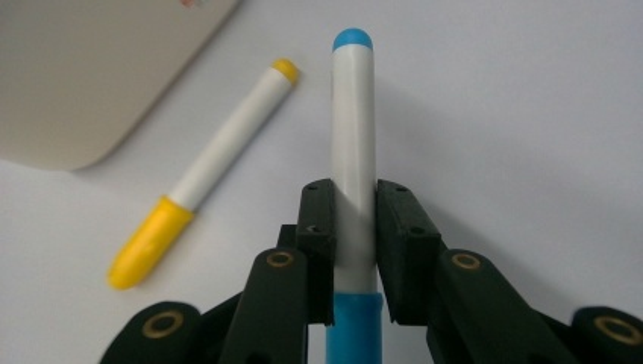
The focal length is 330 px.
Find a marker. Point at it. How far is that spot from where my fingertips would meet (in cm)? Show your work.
Where the fingertips would meet: pixel (347, 201), depth ≈ 11.2 cm
Marker: pixel (169, 219), depth ≈ 15.3 cm
Ahead = object depth - fingertip depth = 15.3 - 11.2 = 4.1 cm
Right of the fingertips ≈ -8.0 cm
Down from the fingertips ≈ 1.1 cm
Distance = sqrt(ahead^2 + right^2 + down^2) = sqrt(4.1^2 + (-8.0)^2 + 1.1^2) = 9.1 cm
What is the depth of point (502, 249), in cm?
13.9
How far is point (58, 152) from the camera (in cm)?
15.5
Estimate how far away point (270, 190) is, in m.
0.161
